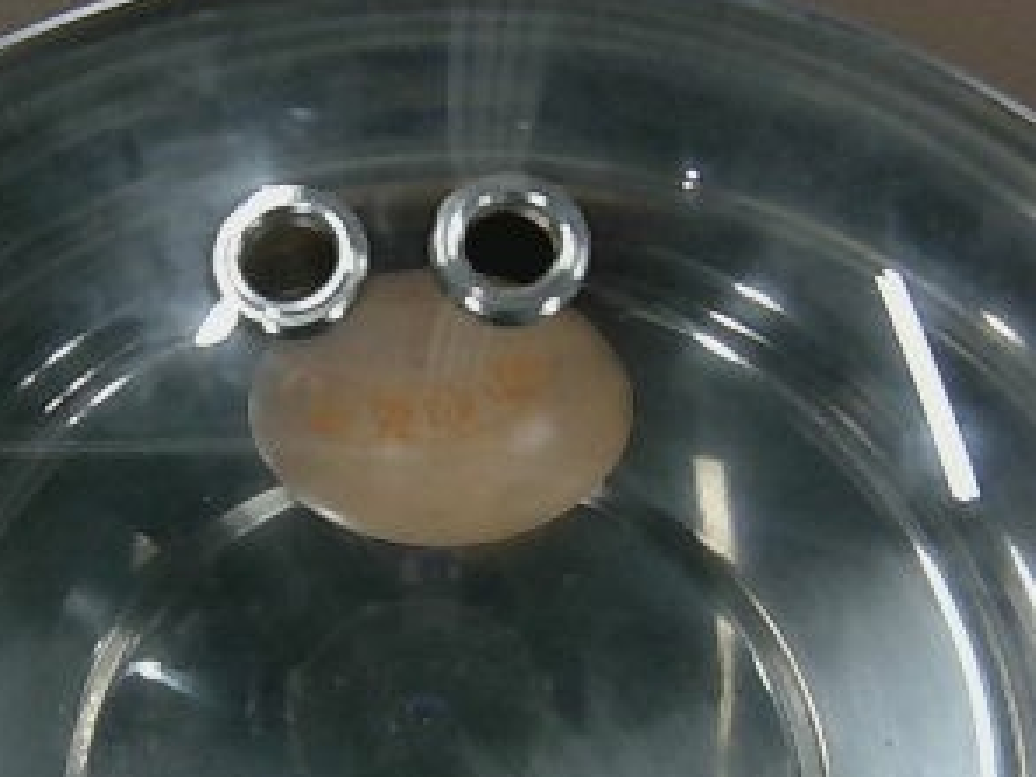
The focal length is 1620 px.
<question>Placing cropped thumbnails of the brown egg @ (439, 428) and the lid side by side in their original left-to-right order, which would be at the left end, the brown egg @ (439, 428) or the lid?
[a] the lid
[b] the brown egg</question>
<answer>b</answer>
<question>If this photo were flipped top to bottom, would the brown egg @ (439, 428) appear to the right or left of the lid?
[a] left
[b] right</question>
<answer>a</answer>
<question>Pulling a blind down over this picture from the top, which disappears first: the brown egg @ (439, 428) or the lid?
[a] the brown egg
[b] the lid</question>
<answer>a</answer>
